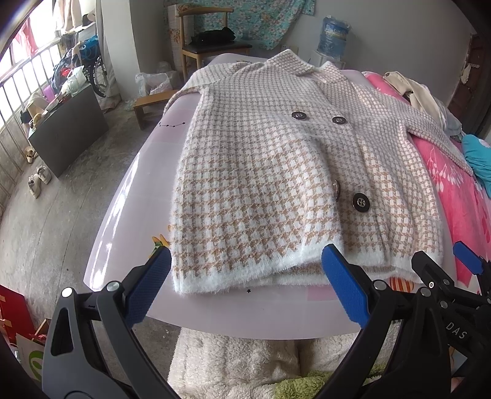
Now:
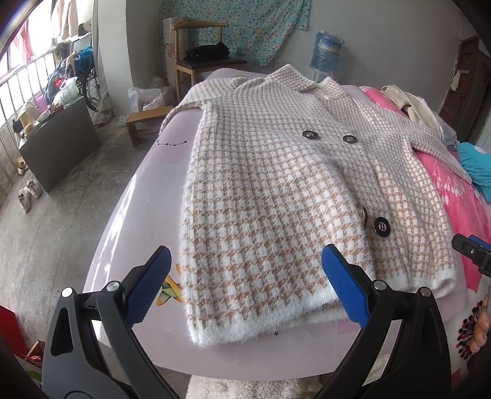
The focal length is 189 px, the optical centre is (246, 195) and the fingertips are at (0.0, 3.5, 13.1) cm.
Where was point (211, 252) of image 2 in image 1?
[195, 214]
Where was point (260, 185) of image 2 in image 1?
[244, 159]
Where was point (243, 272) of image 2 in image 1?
[221, 230]
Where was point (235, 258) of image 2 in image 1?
[215, 219]
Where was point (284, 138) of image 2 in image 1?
[272, 119]
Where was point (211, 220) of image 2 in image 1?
[198, 187]
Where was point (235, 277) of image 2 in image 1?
[213, 235]
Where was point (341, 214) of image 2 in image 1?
[314, 186]
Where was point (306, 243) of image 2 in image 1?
[281, 210]
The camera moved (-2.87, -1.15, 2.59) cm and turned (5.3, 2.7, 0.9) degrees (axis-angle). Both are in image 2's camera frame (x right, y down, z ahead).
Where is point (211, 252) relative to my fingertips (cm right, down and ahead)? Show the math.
Match in image 1: (195, 214)
Lens distortion: small
With the camera's turn undone = (195, 214) rotated by (-5.3, -2.7, -0.9) degrees = (185, 233)
Disparity in x = 185 - 211 = -26 px
Pixels from centre = 185 - 246 = -61 px
Depth = (focal length * move right - pixels from centre * move ahead) / disparity = (189 * (-2.87) - (-61) * 2.59) / (-26) = (-542.43 - (-157.99)) / (-26) = -384.44 / (-26) = 14.8 cm
Right of the camera ≈ -2.9 cm
Down from the camera ≈ 4.7 cm
Offset = (right, down, depth) - fingertips = (-2.9, 4.7, 14.8) - (0.0, 3.5, 13.1) = (-2.9, 1.2, 1.7) cm
Between the fingers? maybe
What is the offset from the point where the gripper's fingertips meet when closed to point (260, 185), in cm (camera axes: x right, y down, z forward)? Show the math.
Match in image 1: (244, 159)
Lens distortion: small
With the camera's turn undone = (244, 159) rotated by (-5.3, -2.7, -0.9) degrees = (235, 177)
Disparity in x = 235 - 260 = -25 px
Pixels from centre = 235 - 246 = -11 px
Depth = (focal length * move right - pixels from centre * move ahead) / disparity = (189 * (-2.87) - (-11) * 2.59) / (-25) = (-542.43 - (-28.49)) / (-25) = -513.94 / (-25) = 20.6 cm
Right of the camera = (x - centre x) * depth / focal length = (260 - 246) * 20.6 / 189 = 1.5 cm
Down from the camera = (y - centre y) * depth / focal length = (185 - 195) * 20.6 / 189 = -1.1 cm
Offset = (right, down, depth) - fingertips = (1.5, -1.1, 20.6) - (0.0, 3.5, 13.1) = (1.5, -4.6, 7.5) cm
Between the fingers? no
